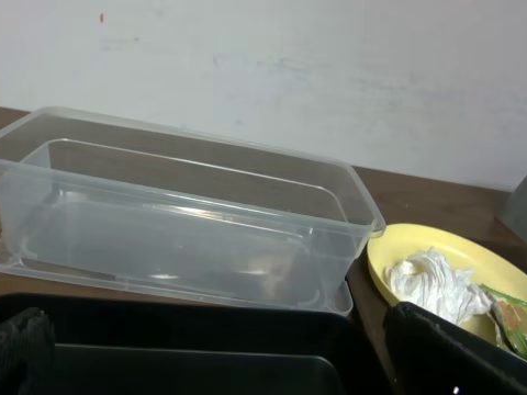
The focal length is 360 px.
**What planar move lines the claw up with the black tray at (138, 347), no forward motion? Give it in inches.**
Left 2.2 inches, down 5.6 inches.

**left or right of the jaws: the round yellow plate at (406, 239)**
Right.

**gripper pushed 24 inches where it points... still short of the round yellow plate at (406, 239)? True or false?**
False.

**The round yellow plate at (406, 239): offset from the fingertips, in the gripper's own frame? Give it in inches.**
Right 9.0 inches, down 6.3 inches, forward 11.5 inches.

